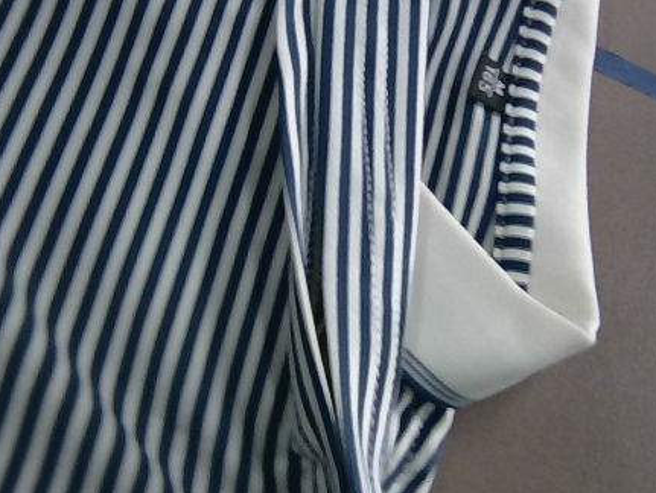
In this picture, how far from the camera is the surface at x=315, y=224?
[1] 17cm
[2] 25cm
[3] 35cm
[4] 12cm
1
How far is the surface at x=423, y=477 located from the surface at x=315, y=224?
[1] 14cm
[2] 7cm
2
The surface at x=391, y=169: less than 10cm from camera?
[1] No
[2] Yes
1
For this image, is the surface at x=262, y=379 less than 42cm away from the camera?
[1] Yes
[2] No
1
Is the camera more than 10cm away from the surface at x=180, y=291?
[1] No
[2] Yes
2
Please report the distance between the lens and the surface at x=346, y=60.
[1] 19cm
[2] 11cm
1
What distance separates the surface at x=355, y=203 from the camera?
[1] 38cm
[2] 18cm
2
